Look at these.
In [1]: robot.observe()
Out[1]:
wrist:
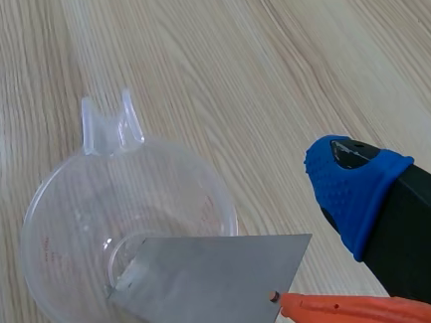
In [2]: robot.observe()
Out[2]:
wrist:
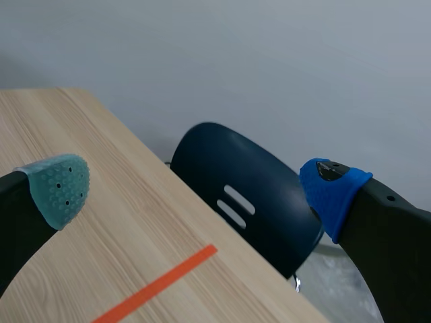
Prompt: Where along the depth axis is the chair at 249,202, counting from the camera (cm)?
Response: Approximately 67.9 cm

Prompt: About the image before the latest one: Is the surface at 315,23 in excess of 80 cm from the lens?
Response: No

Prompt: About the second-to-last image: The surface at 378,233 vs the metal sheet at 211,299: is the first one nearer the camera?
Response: Yes

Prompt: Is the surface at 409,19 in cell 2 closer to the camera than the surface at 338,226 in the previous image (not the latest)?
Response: No

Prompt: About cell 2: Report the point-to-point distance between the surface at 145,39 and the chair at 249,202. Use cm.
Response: Approximately 62.1 cm

